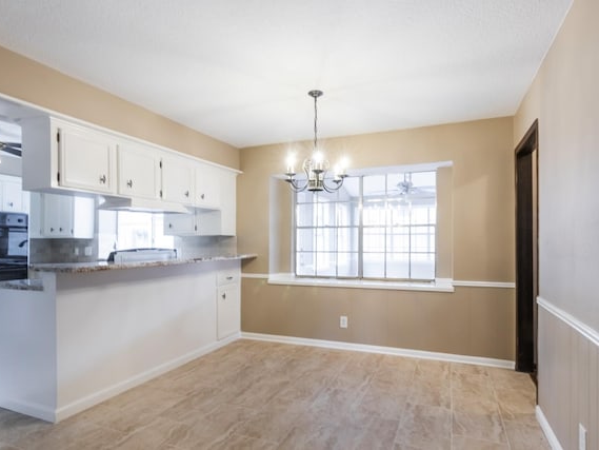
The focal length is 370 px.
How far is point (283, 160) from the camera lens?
4834 millimetres

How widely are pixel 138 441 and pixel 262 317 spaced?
2546 mm

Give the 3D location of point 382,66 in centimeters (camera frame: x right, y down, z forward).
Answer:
(61, -117, 271)

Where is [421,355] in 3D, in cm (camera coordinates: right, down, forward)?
(135, 144, 406)

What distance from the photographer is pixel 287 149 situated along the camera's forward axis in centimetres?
481

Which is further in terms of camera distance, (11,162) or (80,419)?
(11,162)

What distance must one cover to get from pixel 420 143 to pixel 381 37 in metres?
2.03

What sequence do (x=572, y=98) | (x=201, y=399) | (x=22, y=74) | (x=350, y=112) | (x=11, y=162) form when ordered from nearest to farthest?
(x=572, y=98)
(x=22, y=74)
(x=201, y=399)
(x=350, y=112)
(x=11, y=162)

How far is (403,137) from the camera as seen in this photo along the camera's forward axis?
4.21 meters

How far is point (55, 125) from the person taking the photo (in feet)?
8.78

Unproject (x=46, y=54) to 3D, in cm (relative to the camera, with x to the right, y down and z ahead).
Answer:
(-175, -118, 252)

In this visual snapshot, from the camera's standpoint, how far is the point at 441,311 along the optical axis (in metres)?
4.01

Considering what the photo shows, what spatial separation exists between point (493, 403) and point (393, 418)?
0.90 metres

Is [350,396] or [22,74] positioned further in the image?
[350,396]

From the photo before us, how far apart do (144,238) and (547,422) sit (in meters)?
5.17

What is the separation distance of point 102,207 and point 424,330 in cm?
357

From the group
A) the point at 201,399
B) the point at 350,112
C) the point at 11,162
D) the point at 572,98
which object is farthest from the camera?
the point at 11,162

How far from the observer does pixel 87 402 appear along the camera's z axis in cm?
286

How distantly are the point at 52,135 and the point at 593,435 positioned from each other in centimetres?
365

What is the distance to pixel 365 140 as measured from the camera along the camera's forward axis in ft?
14.4

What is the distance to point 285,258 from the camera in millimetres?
5084

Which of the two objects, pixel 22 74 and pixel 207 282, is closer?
pixel 22 74

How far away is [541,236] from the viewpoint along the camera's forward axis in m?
2.59
